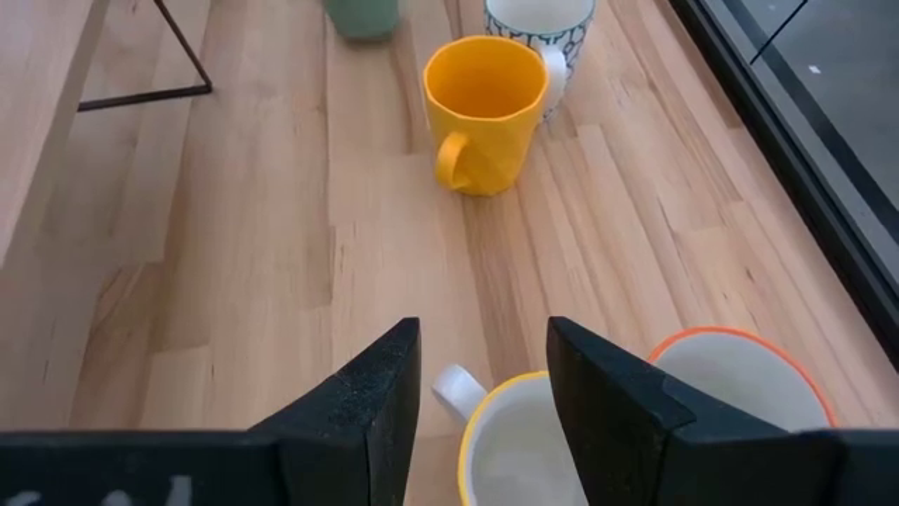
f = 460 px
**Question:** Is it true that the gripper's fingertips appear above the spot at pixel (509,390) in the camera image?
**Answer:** Yes.

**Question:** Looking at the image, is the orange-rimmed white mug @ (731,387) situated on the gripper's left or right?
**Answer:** The side of the gripper that the orange-rimmed white mug @ (731,387) is on is the right.

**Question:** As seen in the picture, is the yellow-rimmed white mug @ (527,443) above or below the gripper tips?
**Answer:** The yellow-rimmed white mug @ (527,443) appears below the gripper tips in the picture.

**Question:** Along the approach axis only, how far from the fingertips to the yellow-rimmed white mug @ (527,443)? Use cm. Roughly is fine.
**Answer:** Projected onto the approach axis, the distance from the fingertips to the yellow-rimmed white mug @ (527,443) comes to 10 centimetres.

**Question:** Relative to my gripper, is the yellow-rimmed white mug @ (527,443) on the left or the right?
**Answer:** Relative to my fingers, the yellow-rimmed white mug @ (527,443) is on my right.

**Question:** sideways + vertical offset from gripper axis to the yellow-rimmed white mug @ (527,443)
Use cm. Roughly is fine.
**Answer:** To center the yellow-rimmed white mug @ (527,443) on the tool axis, the gripper moves 3 centimetres to the right and 13 centimetres down.

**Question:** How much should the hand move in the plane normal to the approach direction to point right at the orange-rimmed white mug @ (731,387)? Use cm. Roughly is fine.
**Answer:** The alignment correction needed for the orange-rimmed white mug @ (731,387) in the end effector's frame is 13 centimetres to the right and 9 centimetres down.

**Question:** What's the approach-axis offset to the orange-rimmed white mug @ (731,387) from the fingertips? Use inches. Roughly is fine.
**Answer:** The orange-rimmed white mug @ (731,387) lies ahead of the gripper tips, along the gripper axis, by 4 inches.

